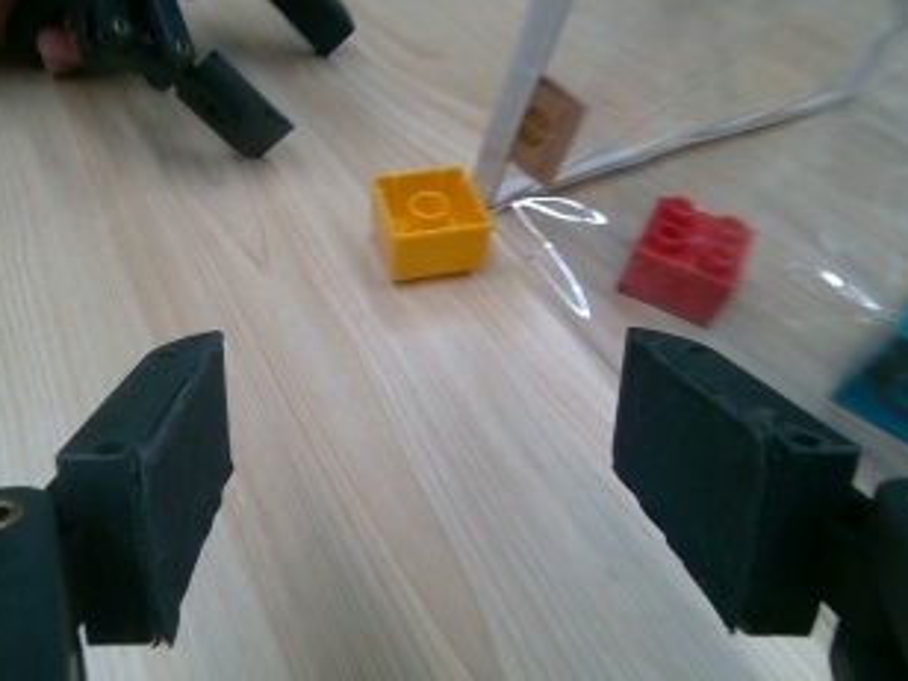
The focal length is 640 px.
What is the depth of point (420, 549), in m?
0.16
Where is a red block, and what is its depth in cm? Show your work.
Position in the image: (685, 257)
Edges: (638, 239), (739, 280)
Apparent span = √((739 - 638)² + (280 - 239)²) = 109 px
Physical span ≈ 3.2 cm
Distance = focal length × physical span / apparent span = 640 × 3.2 / 109 = 18.8 cm
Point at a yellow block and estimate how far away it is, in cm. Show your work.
Position in the image: (428, 222)
Edges: (375, 230), (486, 218)
Apparent span = √((486 - 375)² + (230 - 218)²) = 112 px
Physical span ≈ 3.6 cm
Distance = focal length × physical span / apparent span = 640 × 3.6 / 112 = 20.6 cm
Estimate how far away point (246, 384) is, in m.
0.19
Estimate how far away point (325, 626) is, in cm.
14.5
